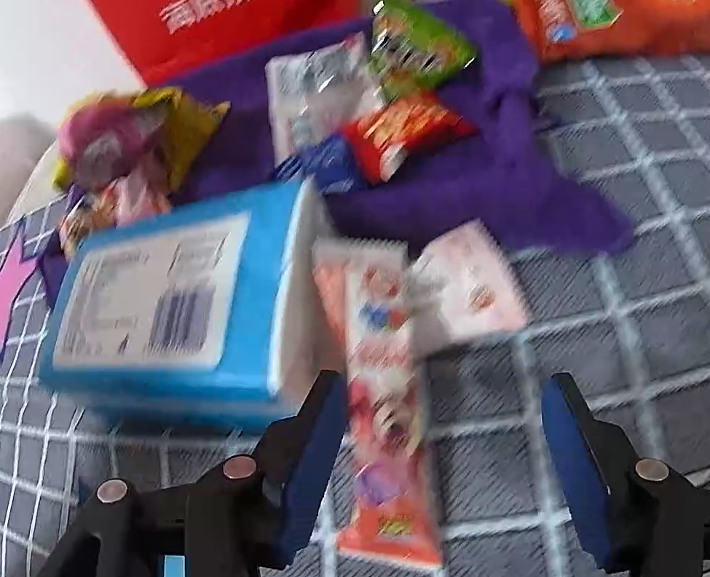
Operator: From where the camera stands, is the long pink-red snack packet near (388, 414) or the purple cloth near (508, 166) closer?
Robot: long pink-red snack packet
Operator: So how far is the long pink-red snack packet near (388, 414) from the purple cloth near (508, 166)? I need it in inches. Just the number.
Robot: 4.4
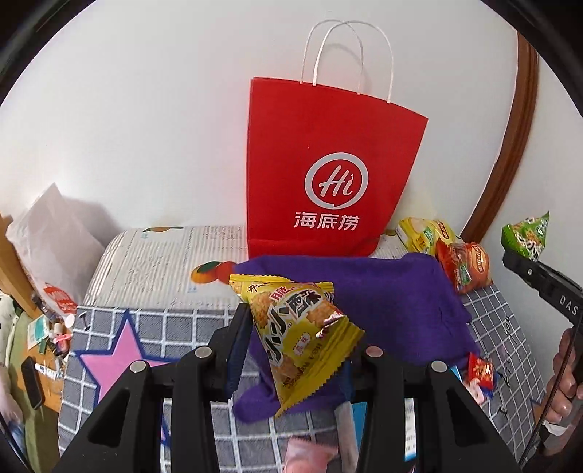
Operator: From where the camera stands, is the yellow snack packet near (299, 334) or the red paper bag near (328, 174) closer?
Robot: yellow snack packet
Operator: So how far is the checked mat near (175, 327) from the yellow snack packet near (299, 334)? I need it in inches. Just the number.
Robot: 9.4
